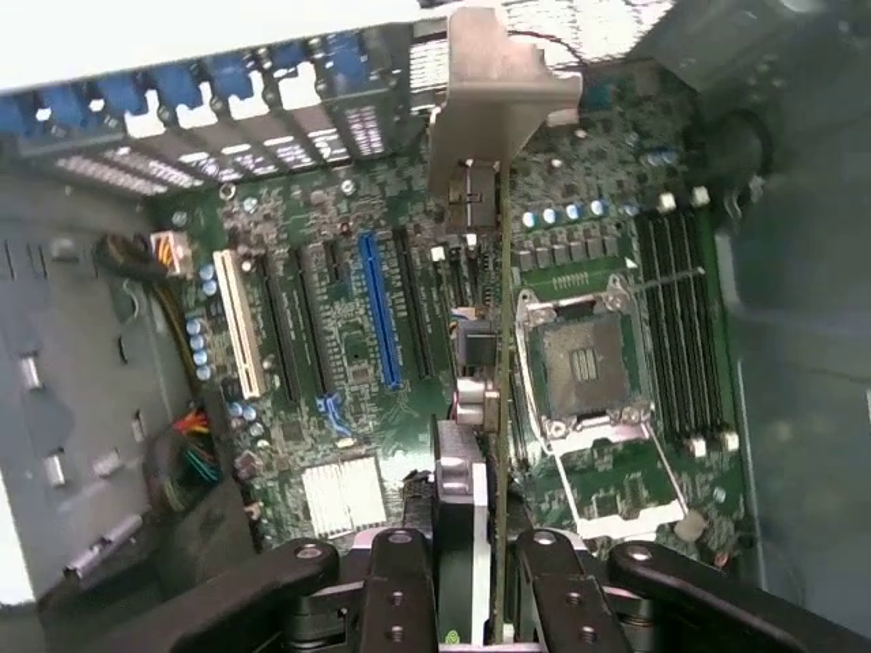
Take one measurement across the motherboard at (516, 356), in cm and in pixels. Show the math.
Physical span ≈ 30.4 cm
Opposite edges: (233, 433), (719, 302)
Span in the image = √((719 - 233)² + (433 - 302)²) = 503 px
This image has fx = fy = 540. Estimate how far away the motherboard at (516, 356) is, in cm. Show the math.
Depth = focal length × physical span / span in the image = 540 × 30.4 / 503 = 32.6 cm
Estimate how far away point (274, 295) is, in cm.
31.1
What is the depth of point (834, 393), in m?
0.245
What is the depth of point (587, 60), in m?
0.268
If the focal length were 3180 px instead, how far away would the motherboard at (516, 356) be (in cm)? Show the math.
Depth = focal length × physical span / span in the image = 3180 × 30.4 / 503 = 192.2 cm
